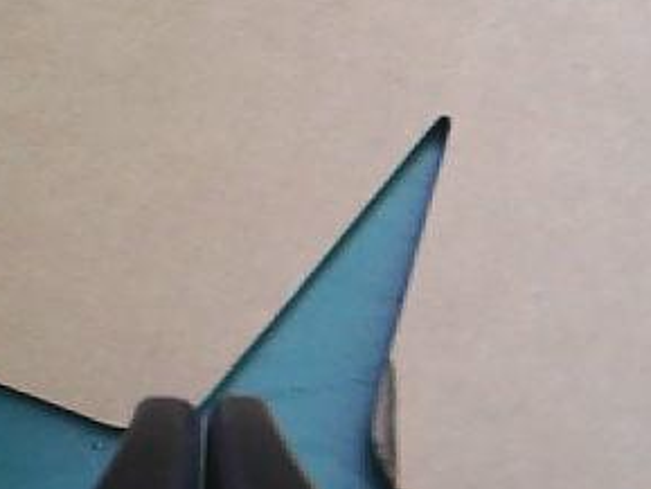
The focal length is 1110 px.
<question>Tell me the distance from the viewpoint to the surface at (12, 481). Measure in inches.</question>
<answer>Somewhere near 8.7 inches.</answer>
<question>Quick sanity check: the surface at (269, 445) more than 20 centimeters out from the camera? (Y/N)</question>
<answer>N</answer>
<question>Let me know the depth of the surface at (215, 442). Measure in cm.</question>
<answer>Looks like 10.6 centimeters.</answer>
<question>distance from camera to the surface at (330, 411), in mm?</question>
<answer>Approximately 224 millimeters.</answer>
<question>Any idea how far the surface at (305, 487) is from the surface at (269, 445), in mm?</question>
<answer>Close to 8 millimeters.</answer>
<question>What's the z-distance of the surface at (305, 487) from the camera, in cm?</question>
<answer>About 10.0 centimeters.</answer>
